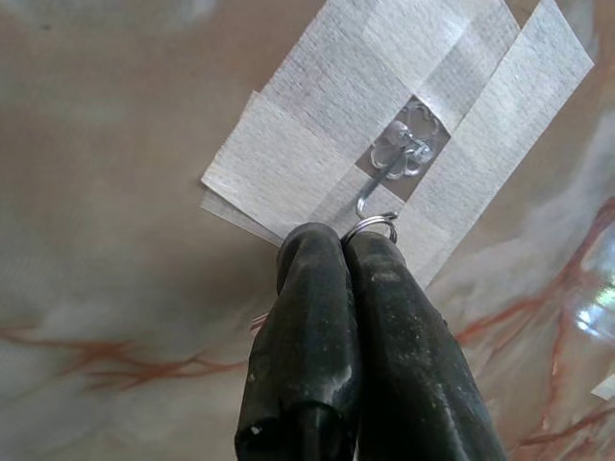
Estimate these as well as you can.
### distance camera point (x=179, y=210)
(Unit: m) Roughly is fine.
Maybe 0.10 metres.

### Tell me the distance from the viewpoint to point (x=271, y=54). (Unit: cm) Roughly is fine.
Maybe 9 centimetres.

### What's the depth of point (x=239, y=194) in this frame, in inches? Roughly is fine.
4 inches.

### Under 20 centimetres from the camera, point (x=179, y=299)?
yes

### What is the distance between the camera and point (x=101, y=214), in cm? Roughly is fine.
9 centimetres from the camera.

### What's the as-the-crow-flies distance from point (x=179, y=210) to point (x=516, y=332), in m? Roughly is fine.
0.18 metres

